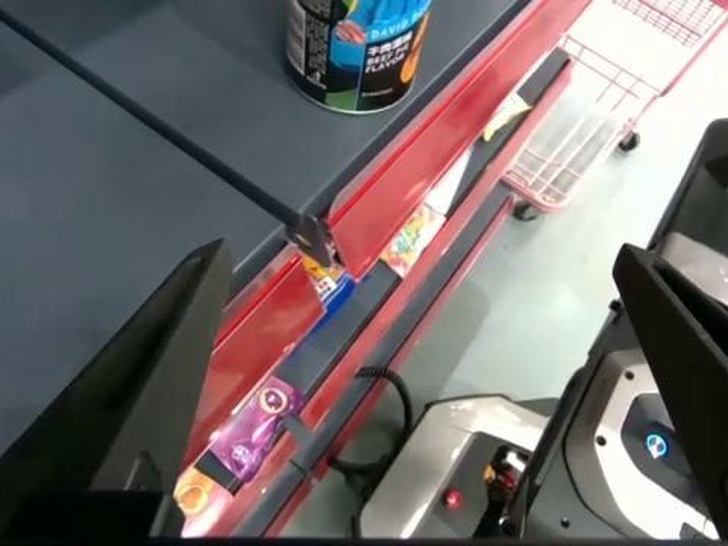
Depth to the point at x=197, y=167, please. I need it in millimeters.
222 mm
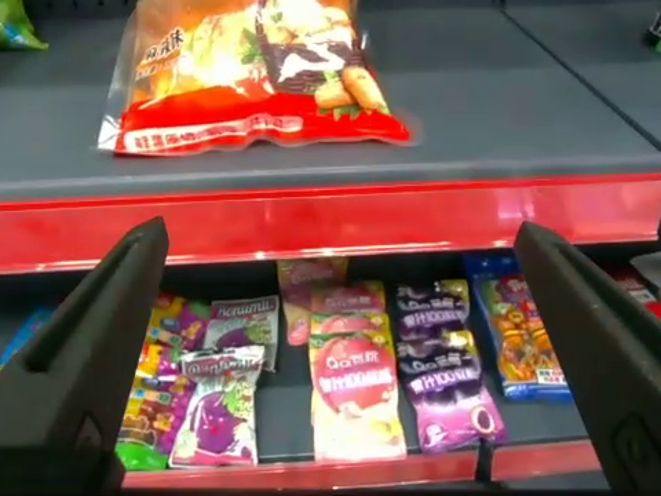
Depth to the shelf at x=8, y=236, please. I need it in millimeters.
243 mm
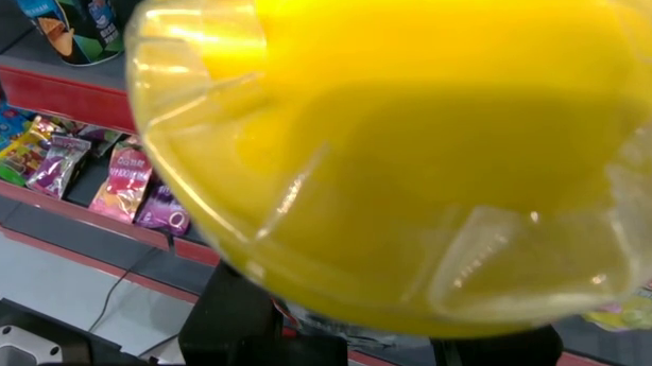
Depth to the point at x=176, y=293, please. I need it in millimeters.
1022 mm
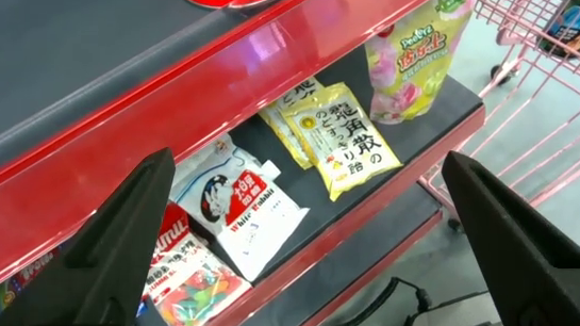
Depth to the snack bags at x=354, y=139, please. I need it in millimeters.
588 mm
